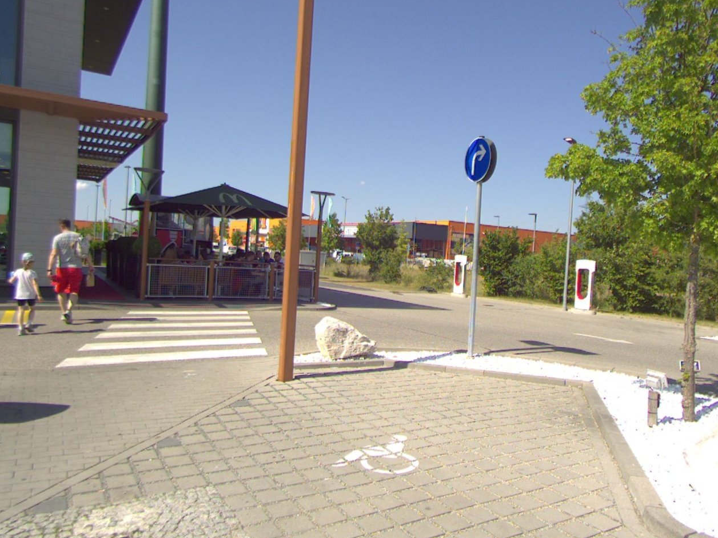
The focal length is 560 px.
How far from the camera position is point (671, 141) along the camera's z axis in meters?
5.10

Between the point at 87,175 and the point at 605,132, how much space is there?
25283mm

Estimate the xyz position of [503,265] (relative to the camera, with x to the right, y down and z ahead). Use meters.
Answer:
(6.89, -0.14, 26.61)

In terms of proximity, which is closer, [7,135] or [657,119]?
[657,119]

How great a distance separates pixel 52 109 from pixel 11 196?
1992 mm

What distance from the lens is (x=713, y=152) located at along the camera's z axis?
15.0ft

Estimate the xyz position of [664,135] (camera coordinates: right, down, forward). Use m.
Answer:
(2.63, -1.10, 4.74)

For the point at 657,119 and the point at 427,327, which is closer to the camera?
the point at 657,119

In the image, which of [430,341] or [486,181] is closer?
[486,181]

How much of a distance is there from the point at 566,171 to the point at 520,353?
345 centimetres

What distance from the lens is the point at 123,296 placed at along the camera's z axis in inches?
527

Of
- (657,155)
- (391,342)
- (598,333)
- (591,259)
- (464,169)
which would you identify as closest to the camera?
(657,155)

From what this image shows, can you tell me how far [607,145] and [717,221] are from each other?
119 centimetres

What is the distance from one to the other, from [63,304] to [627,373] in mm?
8834

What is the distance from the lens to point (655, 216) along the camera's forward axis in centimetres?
521

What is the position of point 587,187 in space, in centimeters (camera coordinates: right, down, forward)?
(221, -76, 536)

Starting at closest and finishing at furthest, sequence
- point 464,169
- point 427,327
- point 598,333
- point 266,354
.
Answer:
point 266,354 → point 464,169 → point 427,327 → point 598,333

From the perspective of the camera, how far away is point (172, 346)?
788 cm

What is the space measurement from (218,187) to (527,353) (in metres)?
10.2

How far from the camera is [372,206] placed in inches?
1853

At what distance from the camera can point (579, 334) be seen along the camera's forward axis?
11.4 metres

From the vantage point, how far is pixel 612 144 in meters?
5.35

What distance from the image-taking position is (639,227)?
5.18 m
